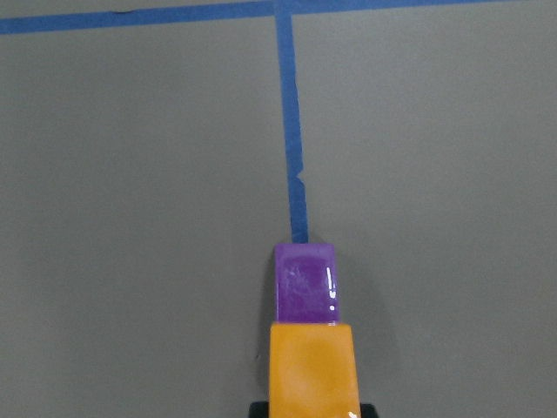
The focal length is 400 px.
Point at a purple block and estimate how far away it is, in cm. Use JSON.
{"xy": [305, 266], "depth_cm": 20.3}
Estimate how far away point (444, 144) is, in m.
0.238
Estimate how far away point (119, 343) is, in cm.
22.5
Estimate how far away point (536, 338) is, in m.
0.229
